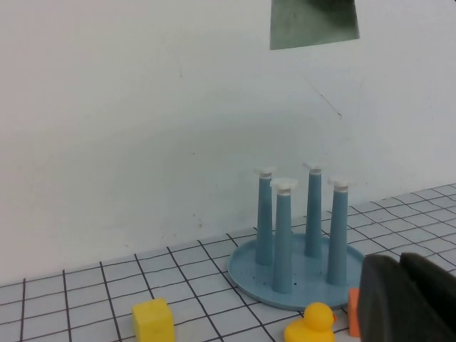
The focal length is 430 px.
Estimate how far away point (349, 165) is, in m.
0.76
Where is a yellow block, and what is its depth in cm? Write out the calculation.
Location: (152, 316)
Edges: (134, 323), (172, 319)
Apparent size = sqrt((172 - 134)**2 + (323 - 319)**2) = 38 px
True size ~ 3.7 cm
Depth = focal length * true size / apparent size = 430 * 3.7 / 38 = 41.9 cm
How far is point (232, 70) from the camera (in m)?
0.61
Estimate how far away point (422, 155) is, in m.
0.82
